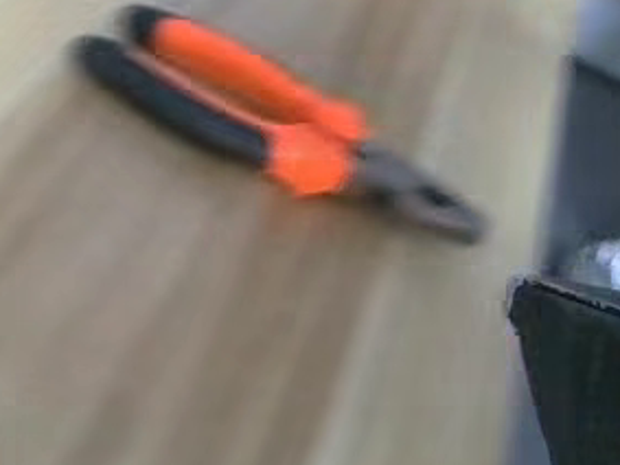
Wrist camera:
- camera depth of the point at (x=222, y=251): 283mm
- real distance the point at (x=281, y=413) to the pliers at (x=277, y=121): 121mm
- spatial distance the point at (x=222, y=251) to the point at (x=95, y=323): 55mm
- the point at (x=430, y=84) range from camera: 399mm
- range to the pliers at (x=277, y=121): 329mm
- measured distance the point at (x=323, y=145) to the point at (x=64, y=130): 91mm
